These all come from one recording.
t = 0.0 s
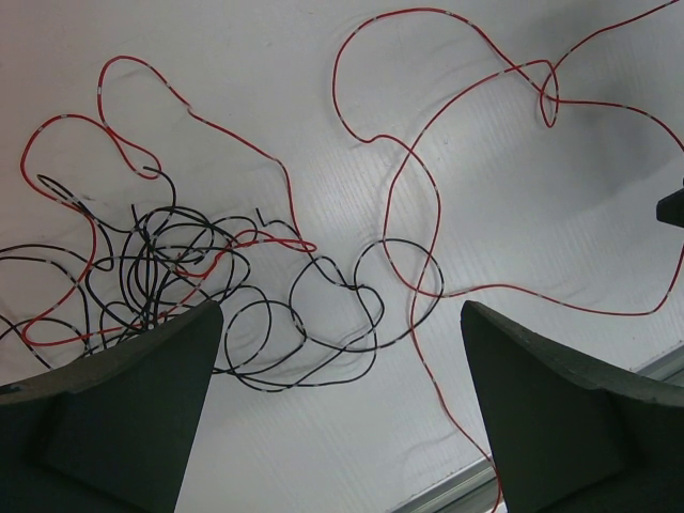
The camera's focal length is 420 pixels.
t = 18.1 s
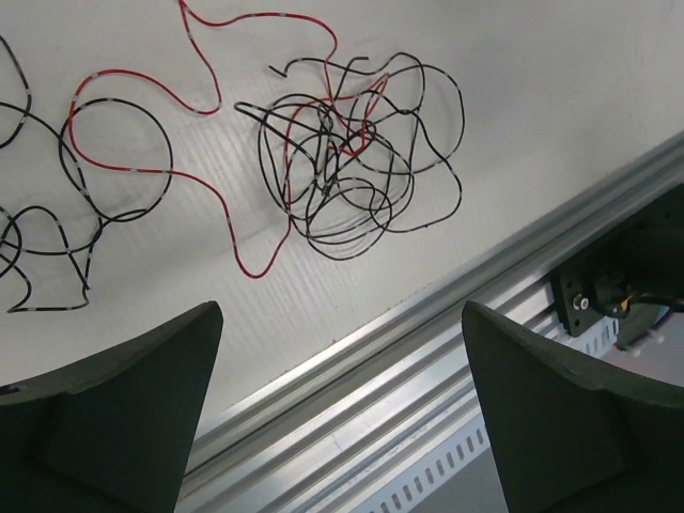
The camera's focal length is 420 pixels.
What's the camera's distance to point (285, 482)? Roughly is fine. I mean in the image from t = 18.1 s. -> 28 cm or so.
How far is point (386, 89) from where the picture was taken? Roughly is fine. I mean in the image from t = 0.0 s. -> The depth is 25 cm.
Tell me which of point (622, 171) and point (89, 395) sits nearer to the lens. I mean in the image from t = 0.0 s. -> The closer one is point (89, 395).
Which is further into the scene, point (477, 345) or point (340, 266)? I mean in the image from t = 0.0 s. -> Point (340, 266), it's more distant.
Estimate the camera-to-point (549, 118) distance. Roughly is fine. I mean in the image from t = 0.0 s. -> Somewhere near 27 cm.
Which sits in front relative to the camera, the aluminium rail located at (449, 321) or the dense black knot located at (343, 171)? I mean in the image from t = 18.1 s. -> The dense black knot, it seems.
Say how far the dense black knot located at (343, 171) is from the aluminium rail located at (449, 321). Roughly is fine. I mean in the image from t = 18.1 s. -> Looks like 14 cm.
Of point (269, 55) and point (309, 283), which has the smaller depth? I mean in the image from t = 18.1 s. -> It's point (269, 55).
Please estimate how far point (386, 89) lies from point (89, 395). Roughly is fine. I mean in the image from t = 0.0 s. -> That's roughly 23 cm.
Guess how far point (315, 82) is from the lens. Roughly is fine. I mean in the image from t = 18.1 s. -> That's 24 cm.
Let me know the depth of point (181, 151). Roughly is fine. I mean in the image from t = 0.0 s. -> Roughly 24 cm from the viewpoint.
